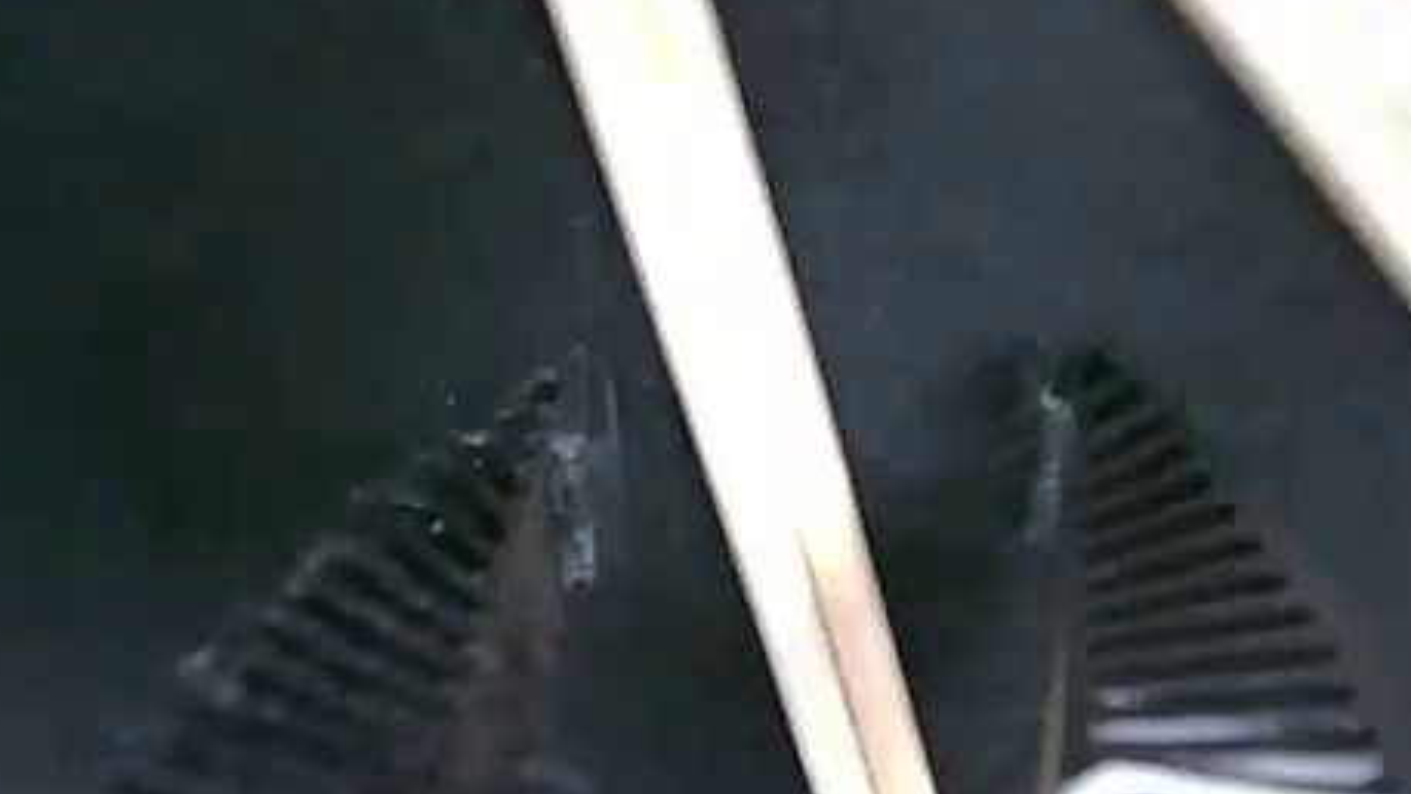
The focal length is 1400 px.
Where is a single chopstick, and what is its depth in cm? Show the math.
Location: (683, 186)
Edge pixels: (629, 248), (769, 201)
Apparent size = √((769 − 629)² + (248 − 201)²) = 148 px
Physical size ≈ 1.3 cm
Depth = focal length × physical size / apparent size = 1400 × 1.3 / 148 = 12.3 cm
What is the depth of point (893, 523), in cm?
13.1
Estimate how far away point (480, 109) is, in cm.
11.4
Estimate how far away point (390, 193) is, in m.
0.116
